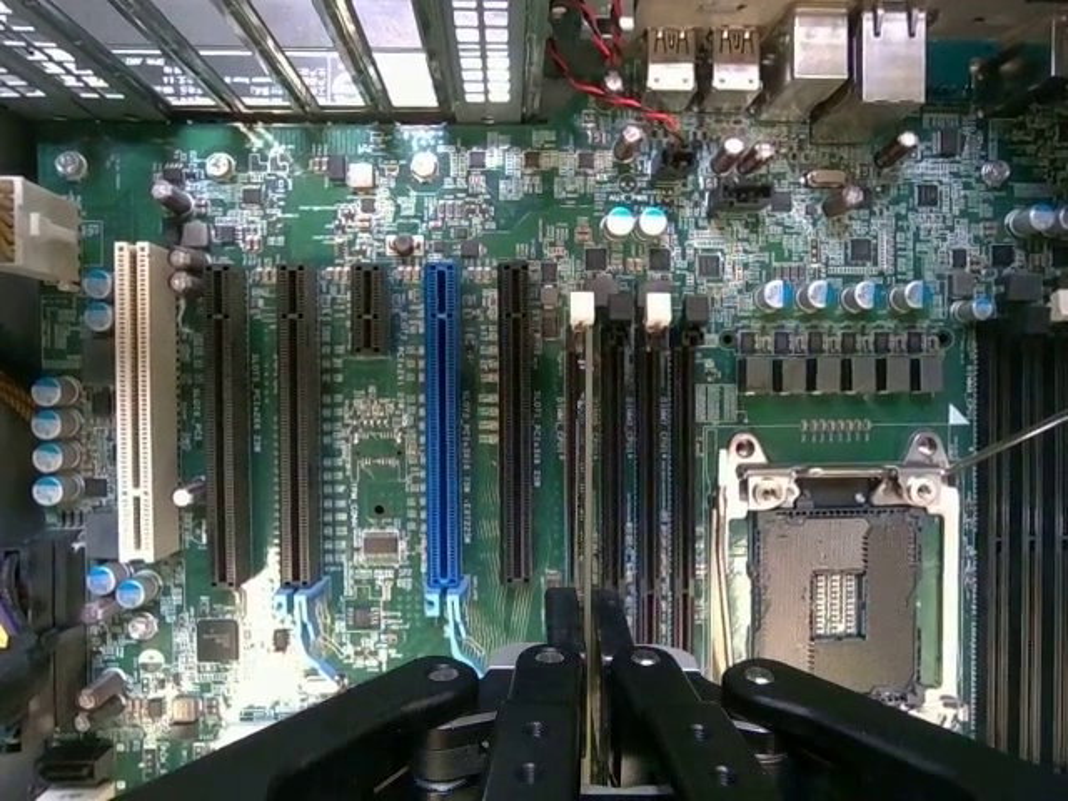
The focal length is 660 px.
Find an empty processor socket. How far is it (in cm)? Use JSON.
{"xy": [835, 576], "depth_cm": 19.5}
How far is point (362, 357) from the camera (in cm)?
19.0
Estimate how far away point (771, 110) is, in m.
0.185
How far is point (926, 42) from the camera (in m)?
0.181
